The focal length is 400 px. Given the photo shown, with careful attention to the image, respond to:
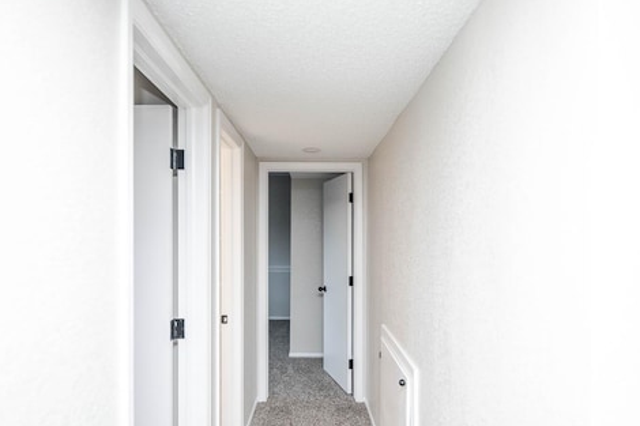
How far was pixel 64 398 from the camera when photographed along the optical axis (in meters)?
0.78

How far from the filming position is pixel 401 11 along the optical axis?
1238 mm

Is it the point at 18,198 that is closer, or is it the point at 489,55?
the point at 18,198

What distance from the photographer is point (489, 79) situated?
1.14 m

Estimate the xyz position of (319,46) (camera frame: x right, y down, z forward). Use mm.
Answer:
(-2, -587, 1465)

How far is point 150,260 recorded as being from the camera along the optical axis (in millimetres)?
1836

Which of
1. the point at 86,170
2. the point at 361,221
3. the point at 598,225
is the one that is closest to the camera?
the point at 598,225

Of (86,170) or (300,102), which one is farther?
(300,102)

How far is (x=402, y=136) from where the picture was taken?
2269 millimetres

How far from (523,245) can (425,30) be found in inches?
31.9

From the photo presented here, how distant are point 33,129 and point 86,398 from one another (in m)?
0.57

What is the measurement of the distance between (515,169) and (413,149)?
106 cm

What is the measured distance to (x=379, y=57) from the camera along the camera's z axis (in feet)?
5.11

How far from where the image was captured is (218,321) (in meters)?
2.07

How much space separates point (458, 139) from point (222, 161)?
6.09ft

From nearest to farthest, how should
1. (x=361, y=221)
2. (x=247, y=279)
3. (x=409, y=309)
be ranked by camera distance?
(x=409, y=309) < (x=247, y=279) < (x=361, y=221)

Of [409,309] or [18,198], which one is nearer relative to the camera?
[18,198]

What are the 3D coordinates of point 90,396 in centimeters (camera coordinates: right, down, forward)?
(-51, 41, 87)

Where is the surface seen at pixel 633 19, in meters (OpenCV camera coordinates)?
(0.52, -0.32, 0.69)

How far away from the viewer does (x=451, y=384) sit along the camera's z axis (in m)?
1.36

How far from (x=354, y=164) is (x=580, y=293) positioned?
9.93ft

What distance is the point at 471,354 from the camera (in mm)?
1197

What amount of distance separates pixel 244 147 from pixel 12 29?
224cm
